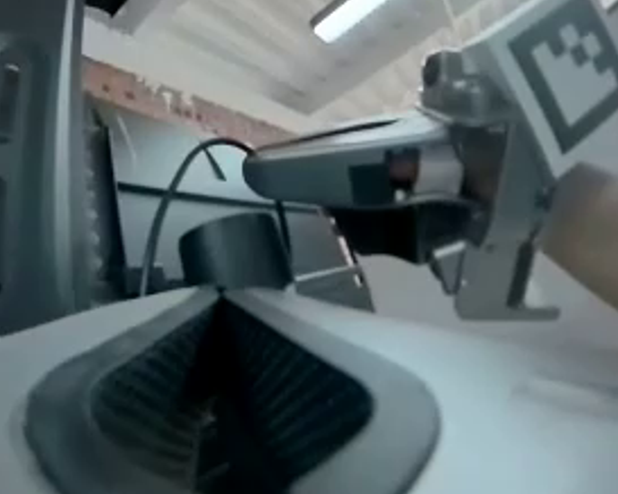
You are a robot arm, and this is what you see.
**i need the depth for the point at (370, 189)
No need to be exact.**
16 cm.

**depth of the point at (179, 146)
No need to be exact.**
36 cm or so.

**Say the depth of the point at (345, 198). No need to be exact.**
The camera is 16 cm from the point at (345, 198).

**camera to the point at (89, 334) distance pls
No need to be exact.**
Its depth is about 8 cm.

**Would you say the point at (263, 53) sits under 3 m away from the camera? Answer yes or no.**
yes

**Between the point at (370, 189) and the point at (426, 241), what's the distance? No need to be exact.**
It comes to 5 cm.

